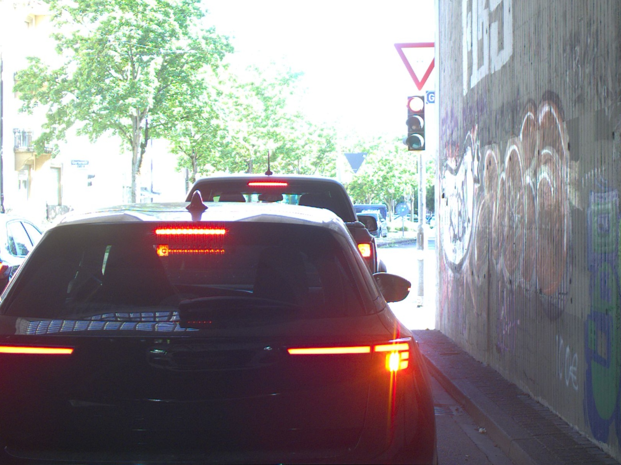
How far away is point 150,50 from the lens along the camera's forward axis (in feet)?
185

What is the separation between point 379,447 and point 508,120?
24.0 ft

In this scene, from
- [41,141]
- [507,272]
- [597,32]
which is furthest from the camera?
[41,141]

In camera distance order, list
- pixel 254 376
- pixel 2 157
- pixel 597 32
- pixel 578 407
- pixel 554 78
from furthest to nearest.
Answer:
pixel 2 157
pixel 554 78
pixel 578 407
pixel 597 32
pixel 254 376

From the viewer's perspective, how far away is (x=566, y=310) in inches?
356

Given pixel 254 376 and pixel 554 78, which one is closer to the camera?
pixel 254 376

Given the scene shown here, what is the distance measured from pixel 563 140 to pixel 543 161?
77cm

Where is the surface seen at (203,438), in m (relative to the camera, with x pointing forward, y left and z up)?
(4.35, 0.35, -0.67)

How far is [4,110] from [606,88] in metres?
54.7

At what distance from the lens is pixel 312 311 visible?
4.50m

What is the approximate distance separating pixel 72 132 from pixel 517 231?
156 feet

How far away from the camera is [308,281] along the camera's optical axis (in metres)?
4.70

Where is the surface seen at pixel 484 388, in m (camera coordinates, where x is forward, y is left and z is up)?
(10.83, -1.41, -1.26)

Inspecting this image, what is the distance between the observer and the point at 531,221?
10.3 metres

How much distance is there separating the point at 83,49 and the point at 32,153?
5.59m

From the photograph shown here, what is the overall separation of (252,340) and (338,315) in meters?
0.33

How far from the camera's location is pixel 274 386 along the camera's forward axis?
4298 millimetres

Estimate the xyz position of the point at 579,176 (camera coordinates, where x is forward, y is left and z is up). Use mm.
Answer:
(8537, -1727, 361)

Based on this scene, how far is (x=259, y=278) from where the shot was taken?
15.4ft

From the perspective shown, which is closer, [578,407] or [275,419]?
[275,419]

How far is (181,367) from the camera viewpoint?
436 centimetres

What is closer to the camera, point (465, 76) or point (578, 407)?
point (578, 407)

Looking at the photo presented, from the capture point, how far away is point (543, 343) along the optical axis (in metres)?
9.88
